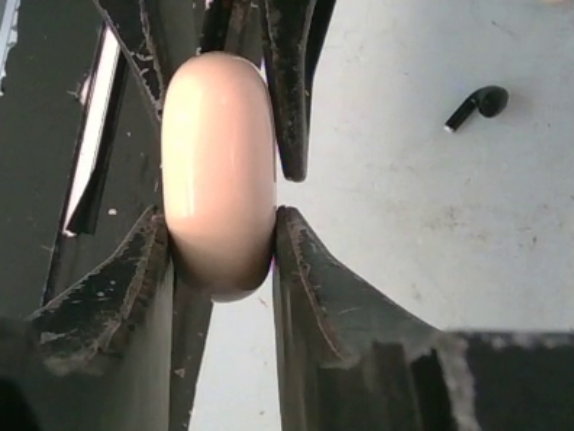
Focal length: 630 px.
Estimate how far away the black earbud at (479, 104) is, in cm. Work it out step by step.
Physical span ≈ 2.7 cm
Edge pixels: (452, 115), (508, 94)
Span in pixels = √((508 - 452)² + (115 - 94)²) = 60 px
Distance = focal length × physical span / span in pixels = 630 × 2.7 / 60 = 28.4 cm
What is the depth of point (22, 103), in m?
0.364
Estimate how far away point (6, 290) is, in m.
0.351
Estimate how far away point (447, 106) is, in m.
0.306
